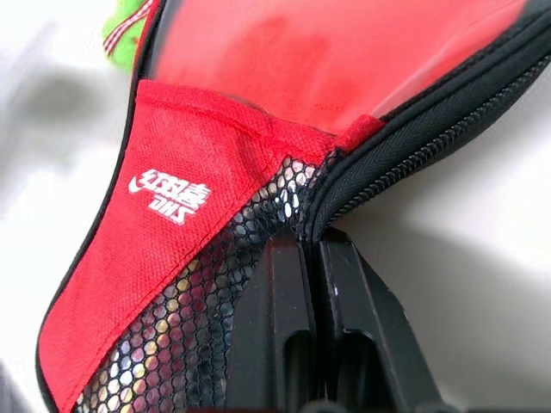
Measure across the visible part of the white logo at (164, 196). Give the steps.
Real size ≈ 1.3 cm
Opposite edges: (156, 211), (175, 177)
Apparent size = √((175 − 156)² + (211 − 177)²) = 39 px
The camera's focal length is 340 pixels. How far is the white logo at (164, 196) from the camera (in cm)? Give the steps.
Distance = focal length × real size / apparent size = 340 × 1.3 / 39 = 11.3 cm
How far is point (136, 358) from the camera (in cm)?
10.4
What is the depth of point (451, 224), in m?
0.096
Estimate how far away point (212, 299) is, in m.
0.101
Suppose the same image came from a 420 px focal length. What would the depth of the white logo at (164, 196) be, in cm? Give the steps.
Distance = focal length × real size / apparent size = 420 × 1.3 / 39 = 14.0 cm
